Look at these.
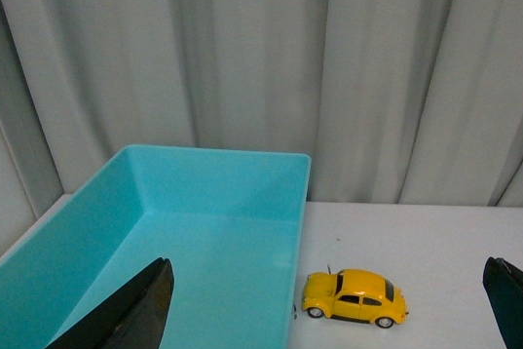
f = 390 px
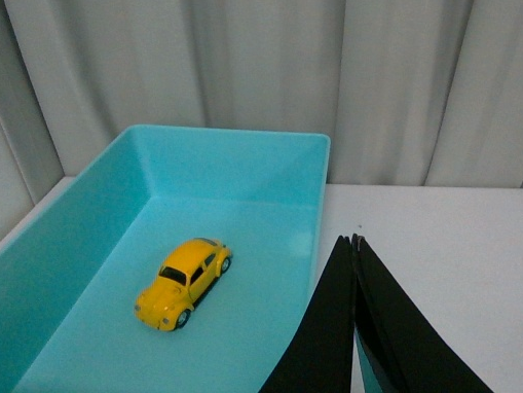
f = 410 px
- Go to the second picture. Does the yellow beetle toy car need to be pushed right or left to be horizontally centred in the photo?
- right
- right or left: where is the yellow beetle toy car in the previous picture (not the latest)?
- right
